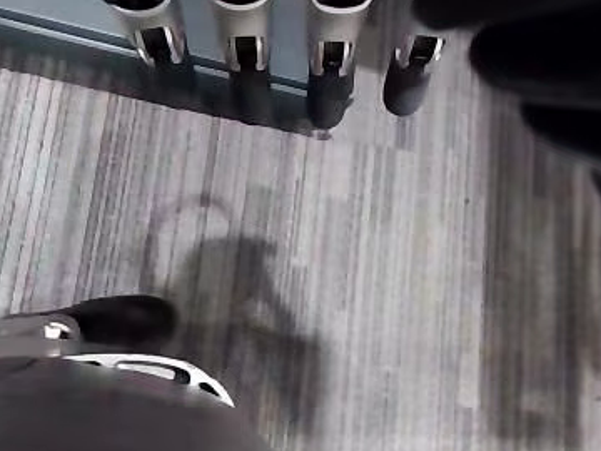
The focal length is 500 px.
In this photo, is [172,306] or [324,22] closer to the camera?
[324,22]

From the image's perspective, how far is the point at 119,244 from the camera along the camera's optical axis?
571mm

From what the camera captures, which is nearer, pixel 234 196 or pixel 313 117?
pixel 313 117

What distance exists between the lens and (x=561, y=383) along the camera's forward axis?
69.1cm

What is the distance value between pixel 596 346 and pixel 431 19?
78.0 cm

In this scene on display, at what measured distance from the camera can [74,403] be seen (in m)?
0.135

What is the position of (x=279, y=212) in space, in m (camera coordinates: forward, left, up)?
(0.623, 0.025, 0.015)

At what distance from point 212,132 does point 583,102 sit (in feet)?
1.874

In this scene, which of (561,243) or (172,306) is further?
(561,243)

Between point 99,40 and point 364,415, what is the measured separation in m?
0.497

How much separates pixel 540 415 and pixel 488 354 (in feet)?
0.366

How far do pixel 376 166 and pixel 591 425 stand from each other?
0.468 meters

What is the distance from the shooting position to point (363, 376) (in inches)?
24.47

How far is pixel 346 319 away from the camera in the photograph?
0.626m

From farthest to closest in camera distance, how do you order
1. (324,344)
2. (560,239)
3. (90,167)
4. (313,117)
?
(560,239)
(324,344)
(90,167)
(313,117)

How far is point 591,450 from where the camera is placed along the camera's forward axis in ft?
2.260

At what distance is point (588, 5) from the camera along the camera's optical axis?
0.060m

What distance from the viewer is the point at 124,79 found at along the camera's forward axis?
595 millimetres

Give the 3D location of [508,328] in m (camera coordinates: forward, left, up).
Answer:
(0.681, -0.282, -0.139)

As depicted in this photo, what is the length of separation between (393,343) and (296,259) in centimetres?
16.4

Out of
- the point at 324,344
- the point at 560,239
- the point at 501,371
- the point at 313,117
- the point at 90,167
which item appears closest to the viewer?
the point at 313,117

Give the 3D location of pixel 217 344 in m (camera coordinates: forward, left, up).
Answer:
(0.583, 0.095, -0.138)

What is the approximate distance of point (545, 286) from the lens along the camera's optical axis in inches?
27.78
